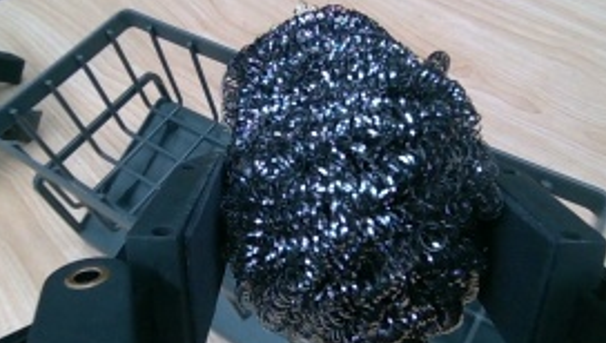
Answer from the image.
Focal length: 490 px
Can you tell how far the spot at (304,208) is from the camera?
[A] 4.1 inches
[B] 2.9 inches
[B] 2.9 inches
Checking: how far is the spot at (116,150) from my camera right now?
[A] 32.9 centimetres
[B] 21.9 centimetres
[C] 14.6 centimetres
[A] 32.9 centimetres
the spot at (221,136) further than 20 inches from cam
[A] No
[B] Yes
[A] No
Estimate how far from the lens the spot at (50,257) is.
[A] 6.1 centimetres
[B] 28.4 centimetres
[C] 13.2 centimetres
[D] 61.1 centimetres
[B] 28.4 centimetres
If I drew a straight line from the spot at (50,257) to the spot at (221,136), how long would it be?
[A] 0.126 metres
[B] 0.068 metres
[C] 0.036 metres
[A] 0.126 metres
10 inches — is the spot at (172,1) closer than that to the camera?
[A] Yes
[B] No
[B] No
